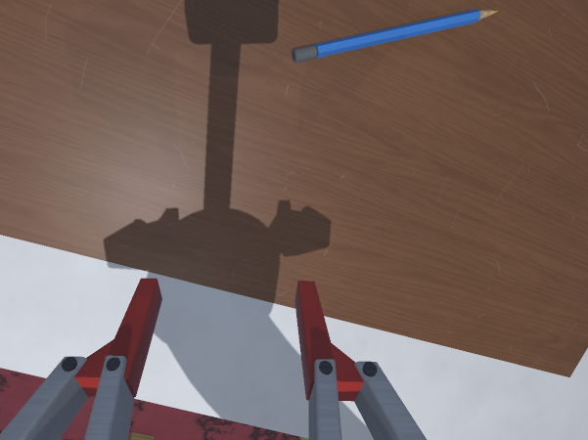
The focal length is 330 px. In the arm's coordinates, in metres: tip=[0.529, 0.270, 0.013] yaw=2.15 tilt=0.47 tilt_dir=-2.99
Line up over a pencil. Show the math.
Pencil: pixel (387, 35)
Spot straight below the gripper: (213, 237)
Offset right in the picture ≈ 0.109 m
Offset up in the picture ≈ 0.128 m
Picture right, in the arm's axes = (cos(yaw), sin(yaw)) = (cos(2.15), sin(2.15)) = (-0.547, 0.837)
Picture up, in the arm's axes = (-sin(yaw), cos(yaw)) = (-0.837, -0.547)
Move = offset right * picture right + offset up * picture up = 0.109 * (-0.547, 0.837) + 0.128 * (-0.837, -0.547) = (-0.167, 0.021) m
New position = tip + move = (0.529, 0.270) + (-0.167, 0.021) = (0.362, 0.291) m
Length of the move = sqrt((-0.167)^2 + 0.021^2) = 0.168 m
Lined up already (within 0.02 m)? 0.168 >= 0.02, so no
